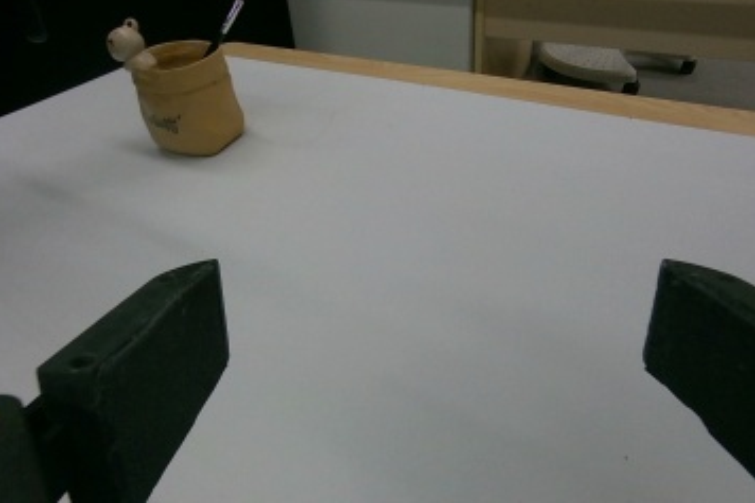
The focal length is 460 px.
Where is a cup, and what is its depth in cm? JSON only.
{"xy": [194, 115], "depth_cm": 37.4}
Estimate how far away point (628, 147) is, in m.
0.359
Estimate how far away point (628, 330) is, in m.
0.230
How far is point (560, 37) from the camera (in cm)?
136.7
